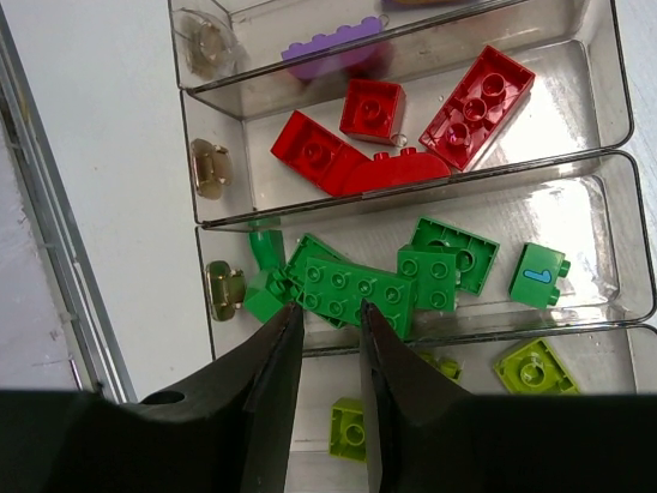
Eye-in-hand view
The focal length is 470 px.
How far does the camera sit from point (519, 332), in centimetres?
21.8 centimetres
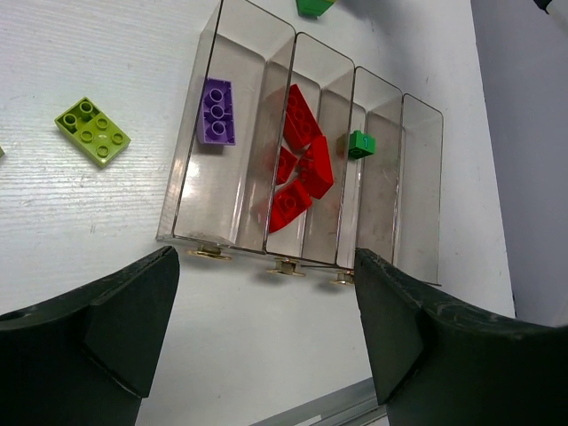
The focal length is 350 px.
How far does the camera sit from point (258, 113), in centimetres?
38.0 centimetres
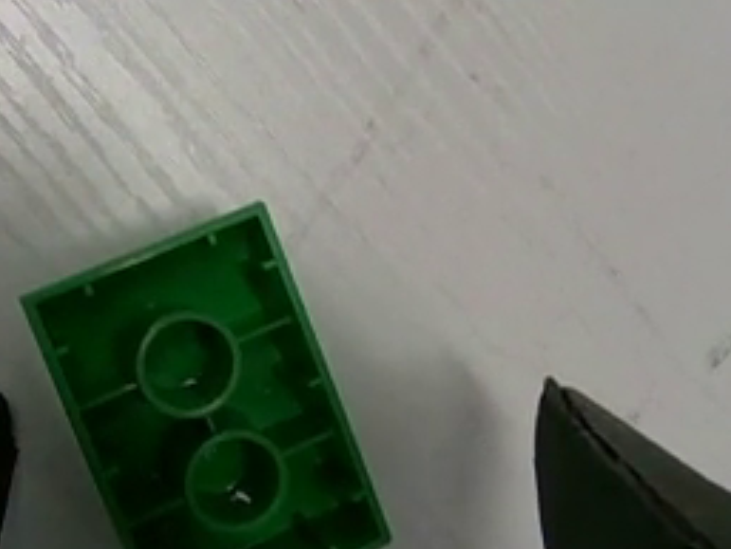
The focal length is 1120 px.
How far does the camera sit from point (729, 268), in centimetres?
18.4 centimetres
